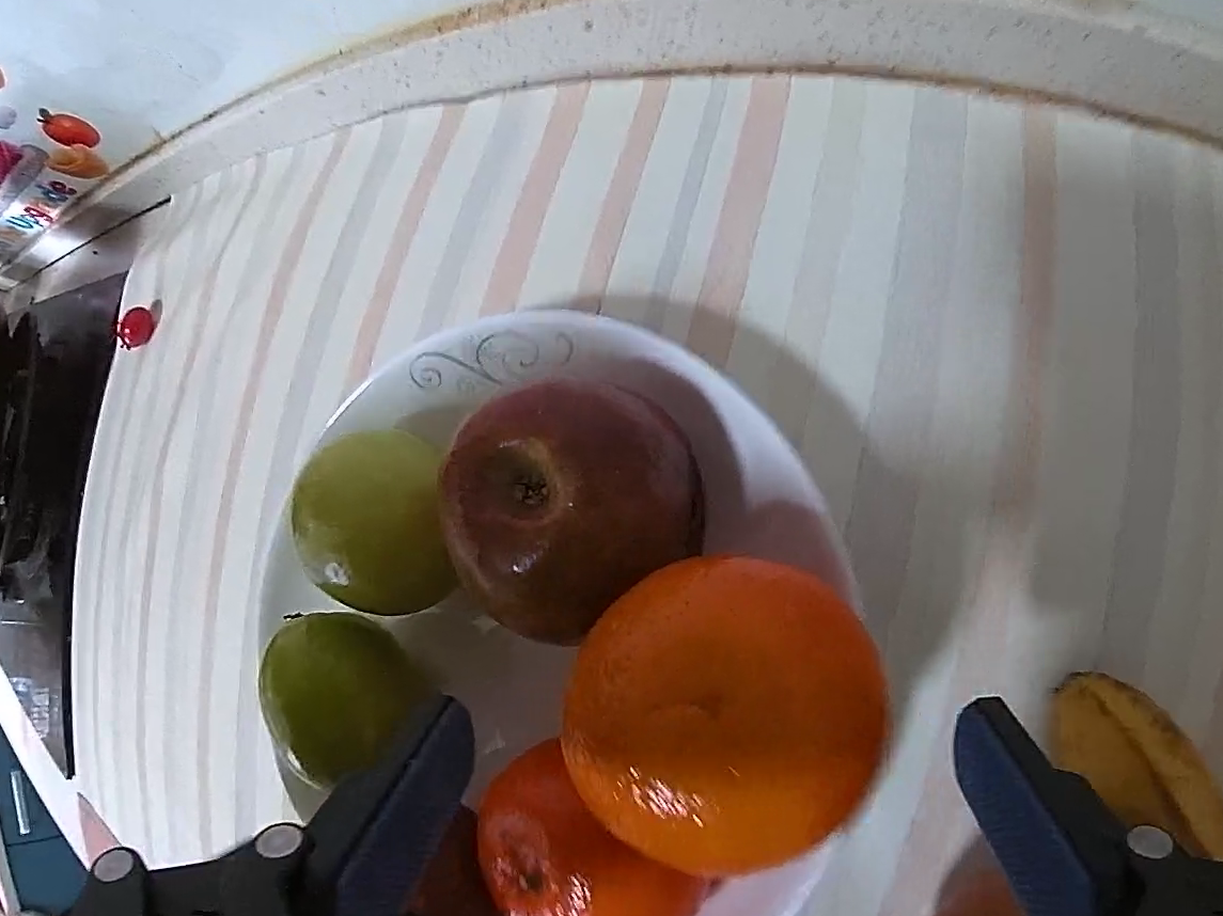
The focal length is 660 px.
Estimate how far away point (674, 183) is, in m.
0.20
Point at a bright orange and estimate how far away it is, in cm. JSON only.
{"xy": [724, 711], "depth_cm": 10.7}
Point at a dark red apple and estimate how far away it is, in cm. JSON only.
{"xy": [569, 485], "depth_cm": 13.2}
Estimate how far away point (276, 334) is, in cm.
25.3
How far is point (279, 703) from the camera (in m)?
0.16
